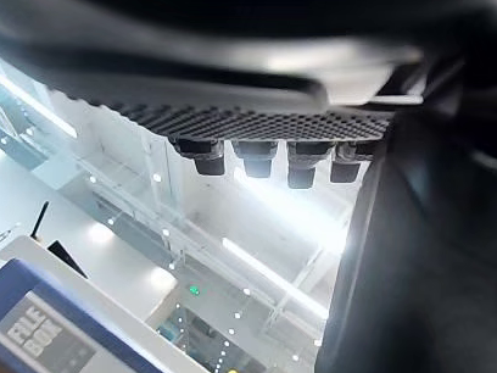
estimated depth of the dark grey label = 26.7 centimeters
the dark grey label real-world length = 6.6 centimeters
